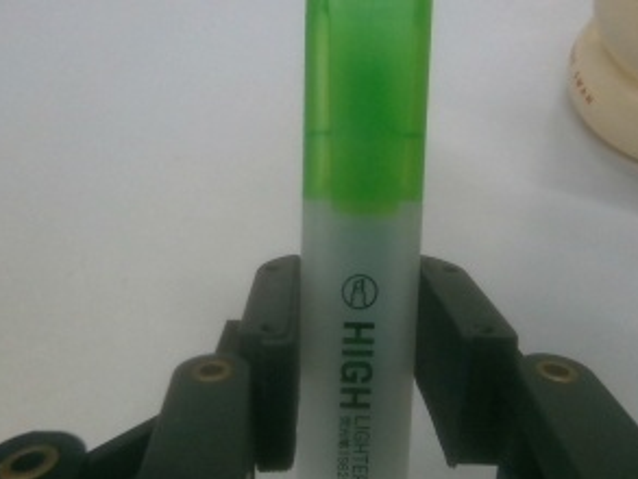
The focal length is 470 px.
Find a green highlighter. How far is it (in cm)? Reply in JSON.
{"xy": [364, 218], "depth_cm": 8.5}
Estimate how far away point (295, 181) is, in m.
0.220
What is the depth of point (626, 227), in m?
0.187
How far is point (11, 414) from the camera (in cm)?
18.3
